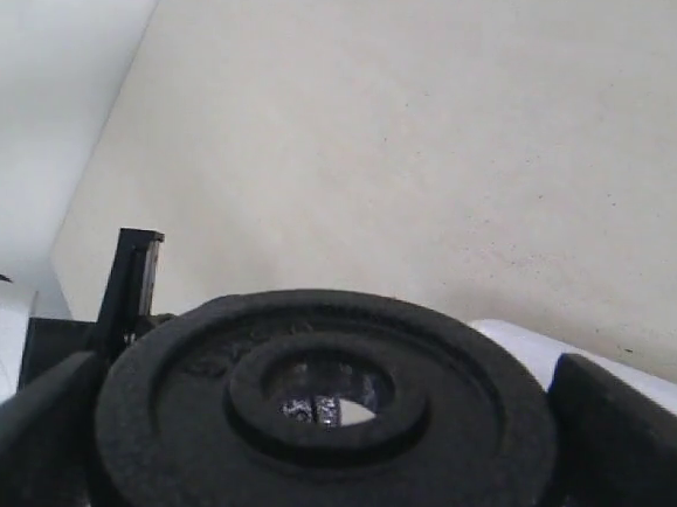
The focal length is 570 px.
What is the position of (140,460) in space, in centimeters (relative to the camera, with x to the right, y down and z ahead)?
(-2.7, 2.9, 8.1)

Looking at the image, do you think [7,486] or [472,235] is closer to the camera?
[7,486]

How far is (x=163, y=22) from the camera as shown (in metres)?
0.707

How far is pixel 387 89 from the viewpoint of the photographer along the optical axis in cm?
42.1

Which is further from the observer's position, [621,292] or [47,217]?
[47,217]

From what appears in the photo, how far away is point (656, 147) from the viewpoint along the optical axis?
286 millimetres

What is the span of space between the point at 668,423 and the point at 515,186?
10.65 inches

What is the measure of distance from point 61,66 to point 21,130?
0.317 feet

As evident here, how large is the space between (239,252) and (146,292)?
0.182 meters

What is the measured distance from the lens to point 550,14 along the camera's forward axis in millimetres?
337

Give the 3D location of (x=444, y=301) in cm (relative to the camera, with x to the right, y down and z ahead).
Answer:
(6.6, 3.0, 35.9)

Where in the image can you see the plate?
[462, 452]

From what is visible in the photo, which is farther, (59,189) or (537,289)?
(59,189)

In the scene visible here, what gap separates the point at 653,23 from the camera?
0.296 metres

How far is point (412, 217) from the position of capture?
0.387 m

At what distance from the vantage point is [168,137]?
65.3cm

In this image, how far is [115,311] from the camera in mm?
320

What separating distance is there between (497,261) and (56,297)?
72.5cm
